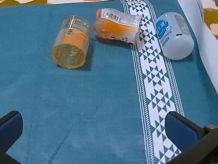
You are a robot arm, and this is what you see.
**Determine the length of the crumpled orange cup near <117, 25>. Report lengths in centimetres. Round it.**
8 centimeters

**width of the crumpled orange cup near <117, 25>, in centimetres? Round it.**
6 centimeters

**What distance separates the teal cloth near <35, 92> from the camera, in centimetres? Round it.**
37 centimeters

